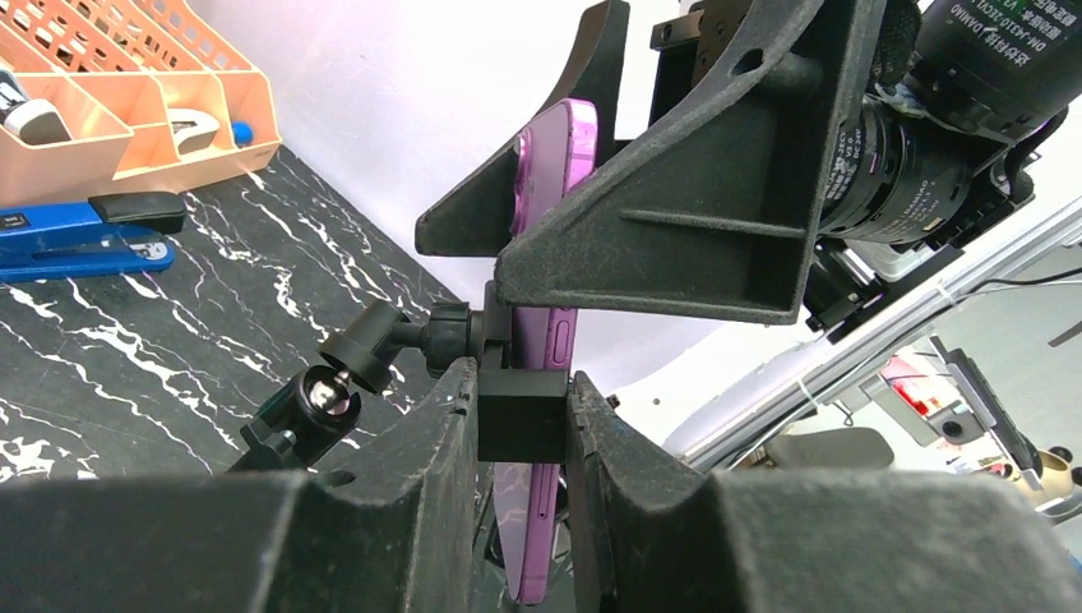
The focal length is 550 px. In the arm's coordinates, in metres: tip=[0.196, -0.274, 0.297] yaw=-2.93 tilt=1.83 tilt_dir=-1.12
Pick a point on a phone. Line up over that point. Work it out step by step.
Phone: pixel (551, 171)
Where the gripper would land: (522, 377)
Error right in the picture ≈ -0.028 m, after correcting for the viewing angle (in raw pixels, the point is right of the landing spot)
Error up in the picture ≈ 0.024 m
Picture right, in the arm's axes = (cos(yaw), sin(yaw)) = (cos(-2.93), sin(-2.93)) = (-0.978, -0.210)
Picture up, in the arm's axes = (-sin(yaw), cos(yaw)) = (0.210, -0.978)
Move = error right × picture right + error up × picture up = -0.028 × (-0.978, -0.210) + 0.024 × (0.210, -0.978) = (0.032, -0.018) m
Target = tip + move = (0.196, -0.274) + (0.032, -0.018) = (0.228, -0.292) m
Length of the move = √(0.032² + (-0.018)²) = 0.037 m
Lined up before the move (within 0.02 m)? 0.037 ≥ 0.02, so no
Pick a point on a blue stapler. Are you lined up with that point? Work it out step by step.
Blue stapler: pixel (75, 230)
Where the gripper would land: (522, 377)
Error right in the picture ≈ -0.199 m
Error up in the picture ≈ 0.233 m
Picture right, in the arm's axes = (cos(yaw), sin(yaw)) = (cos(-2.93), sin(-2.93)) = (-0.978, -0.210)
Picture up, in the arm's axes = (-sin(yaw), cos(yaw)) = (0.210, -0.978)
Move = error right × picture right + error up × picture up = -0.199 × (-0.978, -0.210) + 0.233 × (0.210, -0.978) = (0.244, -0.186) m
Target = tip + move = (0.196, -0.274) + (0.244, -0.186) = (0.440, -0.460) m
Length of the move = √(0.244² + (-0.186)²) = 0.307 m
Lined up (within 0.02 m)? 0.307 ≥ 0.02, so no
